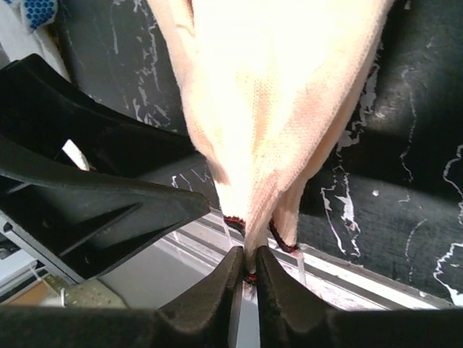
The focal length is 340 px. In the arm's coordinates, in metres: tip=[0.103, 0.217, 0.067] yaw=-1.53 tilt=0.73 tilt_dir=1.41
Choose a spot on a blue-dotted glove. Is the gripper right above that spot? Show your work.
Blue-dotted glove: pixel (38, 13)
Where the gripper would land: (285, 223)
Error right in the image ≈ -0.247 m
Error up in the image ≈ 0.056 m
Image right, in the arm's axes = (cos(yaw), sin(yaw)) = (cos(-1.53), sin(-1.53)) = (0.041, -0.999)
Image up, in the arm's axes = (-sin(yaw), cos(yaw)) = (0.999, 0.041)
Move = error right * image right + error up * image up = -0.247 * (0.041, -0.999) + 0.056 * (0.999, 0.041) = (0.046, 0.249) m
Goal = tip + move = (0.103, 0.217) + (0.046, 0.249) = (0.149, 0.466) m
Distance to move = sqrt(0.046^2 + 0.249^2) = 0.253 m
Lined up (within 0.02 m)? 0.253 >= 0.02, so no
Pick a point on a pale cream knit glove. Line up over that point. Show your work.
Pale cream knit glove: pixel (271, 72)
Where the gripper would land: (285, 223)
Error right in the image ≈ -0.016 m
Error up in the image ≈ 0.067 m
Image right, in the arm's axes = (cos(yaw), sin(yaw)) = (cos(-1.53), sin(-1.53)) = (0.041, -0.999)
Image up, in the arm's axes = (-sin(yaw), cos(yaw)) = (0.999, 0.041)
Move = error right * image right + error up * image up = -0.016 * (0.041, -0.999) + 0.067 * (0.999, 0.041) = (0.066, 0.019) m
Goal = tip + move = (0.103, 0.217) + (0.066, 0.019) = (0.169, 0.236) m
Distance to move = sqrt(0.066^2 + 0.019^2) = 0.069 m
Lined up already (within 0.02 m)? 0.069 >= 0.02, so no
